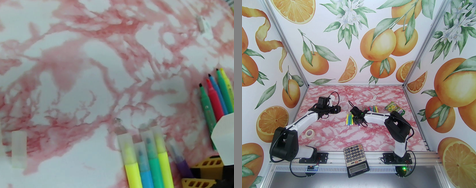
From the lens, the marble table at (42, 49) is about 21.0 centimetres away.
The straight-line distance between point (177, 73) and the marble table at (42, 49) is 20.5 centimetres.
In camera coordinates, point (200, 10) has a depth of 42.9 centimetres.
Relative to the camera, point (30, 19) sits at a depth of 21.3 centimetres.
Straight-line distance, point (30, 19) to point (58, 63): 7.4 centimetres.
